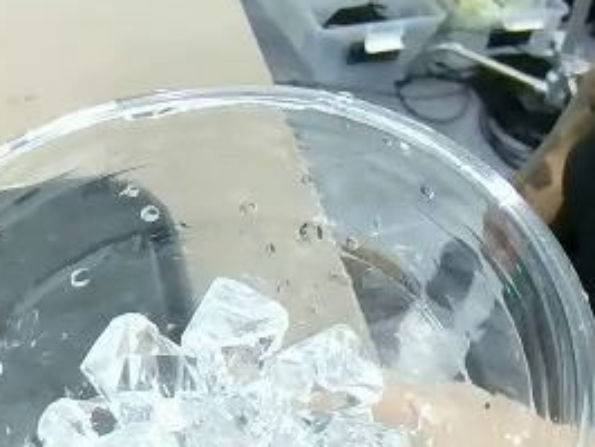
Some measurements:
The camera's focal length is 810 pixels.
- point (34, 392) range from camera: 123 mm
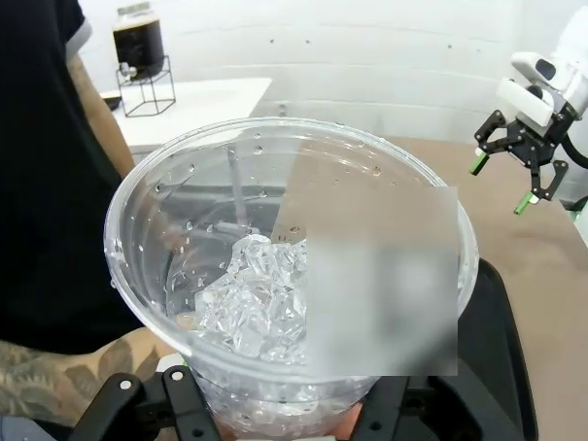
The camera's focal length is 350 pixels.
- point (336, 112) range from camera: 1696 mm
